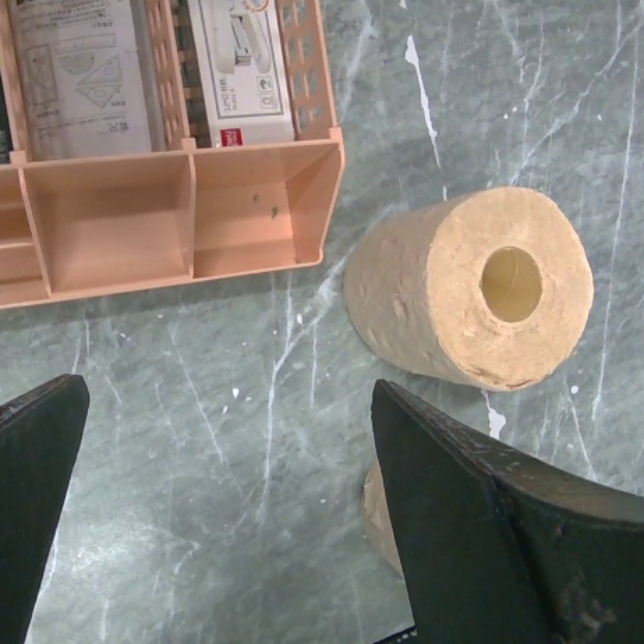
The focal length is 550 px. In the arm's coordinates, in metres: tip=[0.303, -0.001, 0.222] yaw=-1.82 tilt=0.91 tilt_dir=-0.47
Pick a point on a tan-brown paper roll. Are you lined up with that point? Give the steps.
Tan-brown paper roll: at (470, 287)
Where the gripper would land, going straight down: (167, 359)
Offset right in the picture ≈ 0.150 m
Offset up in the picture ≈ 0.041 m
Picture right, in the arm's axes = (cos(yaw), sin(yaw)) = (cos(-1.82), sin(-1.82)) = (-0.247, -0.969)
Picture up, in the arm's axes = (-sin(yaw), cos(yaw)) = (0.969, -0.247)
Move = offset right · picture right + offset up · picture up = 0.150 · (-0.247, -0.969) + 0.041 · (0.969, -0.247) = (0.003, -0.155) m
Target = tip + move = (0.303, -0.001) + (0.003, -0.155) = (0.306, -0.156) m
Distance to move = √(0.003² + (-0.155)²) = 0.155 m
Lined up (within 0.02 m)? 0.155 ≥ 0.02, so no
